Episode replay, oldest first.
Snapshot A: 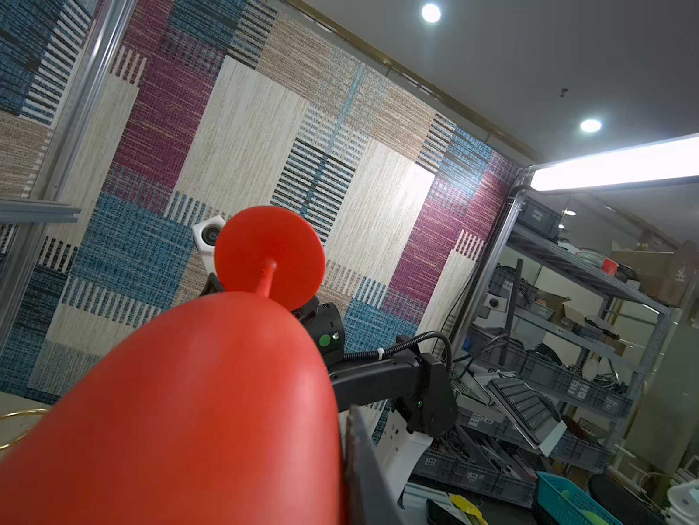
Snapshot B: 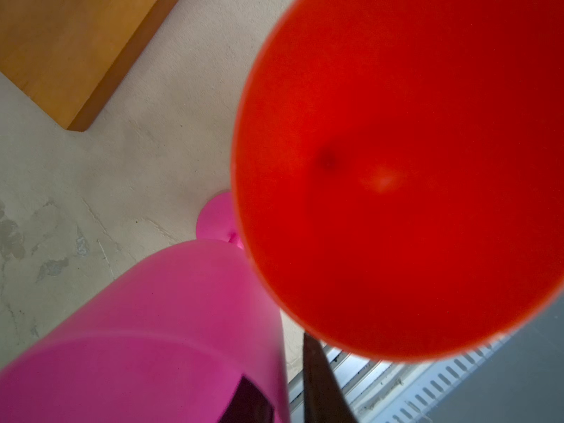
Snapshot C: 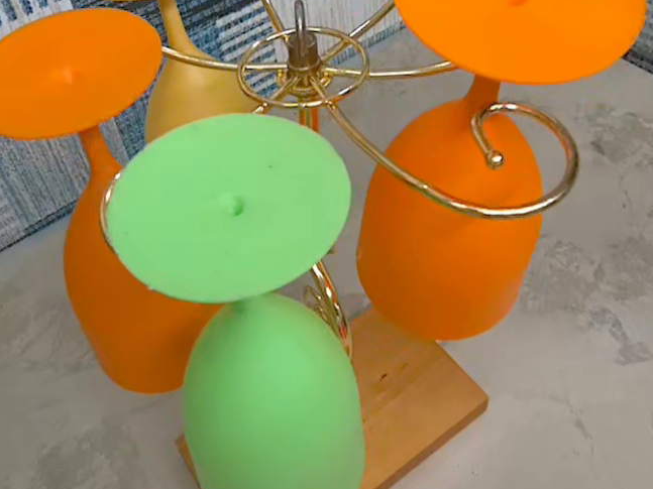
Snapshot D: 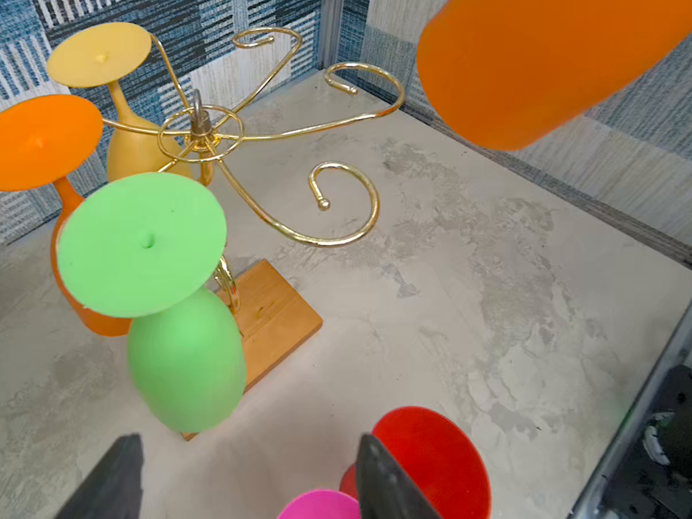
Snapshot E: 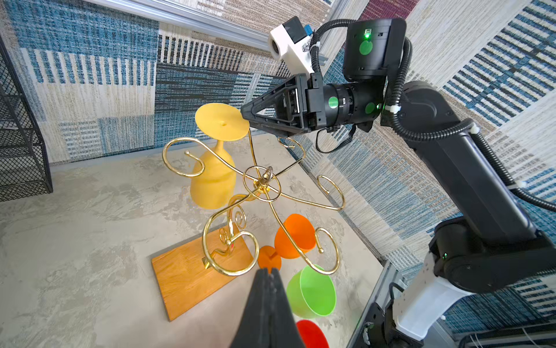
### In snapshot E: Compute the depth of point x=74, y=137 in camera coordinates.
About 47.2 cm.

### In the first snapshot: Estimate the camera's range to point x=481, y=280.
Point x=481, y=280 sits about 83.6 cm away.

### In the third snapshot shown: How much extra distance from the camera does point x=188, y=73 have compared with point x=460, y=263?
Just about 8.3 cm.

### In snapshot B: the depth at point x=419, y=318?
6.6 cm, roughly.

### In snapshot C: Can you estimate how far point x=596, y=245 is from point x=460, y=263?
I get 40.4 cm.

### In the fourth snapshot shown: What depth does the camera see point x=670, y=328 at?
I'd estimate 61.3 cm.

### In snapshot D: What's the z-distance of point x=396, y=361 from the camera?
Somewhere near 52.0 cm.

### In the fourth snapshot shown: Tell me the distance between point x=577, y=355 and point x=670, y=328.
Around 13.0 cm.

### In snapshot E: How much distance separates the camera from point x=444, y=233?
33.5 cm from the camera.

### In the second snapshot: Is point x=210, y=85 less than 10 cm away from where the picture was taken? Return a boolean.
False

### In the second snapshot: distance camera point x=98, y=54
Close to 18.1 cm.

